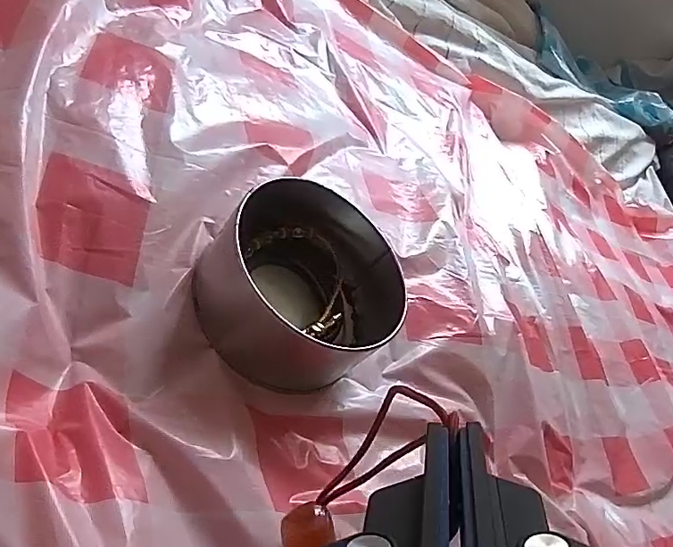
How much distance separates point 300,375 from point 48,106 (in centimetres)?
18.3

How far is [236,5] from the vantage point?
44.2cm

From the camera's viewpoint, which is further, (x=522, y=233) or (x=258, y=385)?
(x=522, y=233)

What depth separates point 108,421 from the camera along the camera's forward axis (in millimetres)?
199

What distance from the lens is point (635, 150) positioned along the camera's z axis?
1048 millimetres

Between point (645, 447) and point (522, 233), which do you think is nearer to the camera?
point (645, 447)

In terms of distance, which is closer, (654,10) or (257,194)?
(257,194)

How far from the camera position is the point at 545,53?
102.7cm

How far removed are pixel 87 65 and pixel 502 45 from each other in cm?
72.7

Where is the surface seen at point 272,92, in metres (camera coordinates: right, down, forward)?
(-0.051, -0.135, 0.397)

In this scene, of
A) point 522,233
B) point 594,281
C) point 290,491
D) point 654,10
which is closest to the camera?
point 290,491

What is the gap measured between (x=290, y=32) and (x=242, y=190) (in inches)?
9.60

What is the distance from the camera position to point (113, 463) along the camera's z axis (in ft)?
0.606

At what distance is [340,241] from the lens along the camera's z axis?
0.303 meters

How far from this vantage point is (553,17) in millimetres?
1183

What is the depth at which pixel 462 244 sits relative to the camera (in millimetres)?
413

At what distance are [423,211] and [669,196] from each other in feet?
3.126

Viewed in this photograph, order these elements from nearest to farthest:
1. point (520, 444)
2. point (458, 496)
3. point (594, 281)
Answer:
point (458, 496) < point (520, 444) < point (594, 281)

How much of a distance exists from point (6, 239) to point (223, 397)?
11.7 cm

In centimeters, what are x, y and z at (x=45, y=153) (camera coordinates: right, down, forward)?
(-14.0, -5.6, 23.1)

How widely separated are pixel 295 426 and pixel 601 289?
453 mm

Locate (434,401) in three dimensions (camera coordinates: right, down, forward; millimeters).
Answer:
(56, 75, 310)

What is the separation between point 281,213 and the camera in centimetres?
28.8
